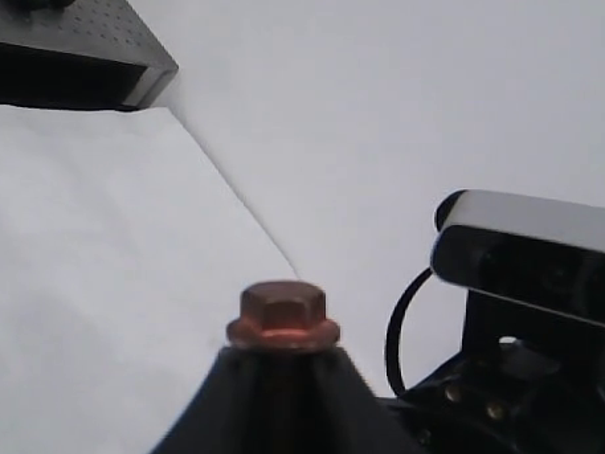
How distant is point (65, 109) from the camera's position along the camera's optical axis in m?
0.759

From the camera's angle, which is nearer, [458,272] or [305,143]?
[458,272]

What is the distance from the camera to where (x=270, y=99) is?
839mm

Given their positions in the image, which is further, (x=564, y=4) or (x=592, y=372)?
(x=564, y=4)

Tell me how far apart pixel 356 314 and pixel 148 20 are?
492mm

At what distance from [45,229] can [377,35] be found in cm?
43.2

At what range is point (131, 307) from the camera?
59.2cm

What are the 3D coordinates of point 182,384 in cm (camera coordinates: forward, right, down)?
(57.5, -10.6, 13.9)

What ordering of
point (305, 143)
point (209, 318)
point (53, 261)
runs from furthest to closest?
1. point (305, 143)
2. point (209, 318)
3. point (53, 261)

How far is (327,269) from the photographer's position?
2.755 feet

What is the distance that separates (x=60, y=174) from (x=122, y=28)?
282 mm

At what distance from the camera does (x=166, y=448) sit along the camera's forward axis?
8.2 cm

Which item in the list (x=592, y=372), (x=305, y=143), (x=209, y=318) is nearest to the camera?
(x=592, y=372)

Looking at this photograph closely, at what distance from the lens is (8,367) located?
0.460 metres

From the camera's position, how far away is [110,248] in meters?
0.626

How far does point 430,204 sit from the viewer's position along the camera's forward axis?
771 millimetres

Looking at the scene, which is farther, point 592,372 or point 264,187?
point 264,187

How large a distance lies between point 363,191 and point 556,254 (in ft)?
1.987

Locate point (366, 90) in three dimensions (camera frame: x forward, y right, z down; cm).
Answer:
(78.2, 7.5, -16.3)

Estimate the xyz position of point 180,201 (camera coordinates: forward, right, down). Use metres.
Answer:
(0.774, -0.146, -0.030)

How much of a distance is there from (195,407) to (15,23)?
26.48 inches

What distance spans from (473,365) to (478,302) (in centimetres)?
2.2

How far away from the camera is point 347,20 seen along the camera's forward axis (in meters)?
0.777
